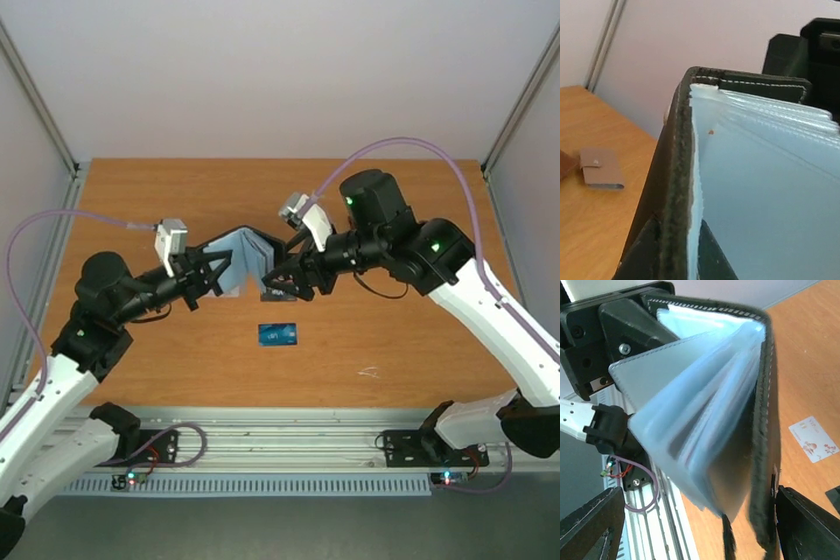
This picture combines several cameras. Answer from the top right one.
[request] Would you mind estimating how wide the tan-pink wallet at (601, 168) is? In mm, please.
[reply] 77 millimetres.
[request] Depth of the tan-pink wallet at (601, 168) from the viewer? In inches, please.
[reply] 25.2 inches.
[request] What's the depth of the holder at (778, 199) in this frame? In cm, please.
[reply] 10.4 centimetres.
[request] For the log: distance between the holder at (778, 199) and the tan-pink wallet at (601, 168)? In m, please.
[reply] 0.566 metres.
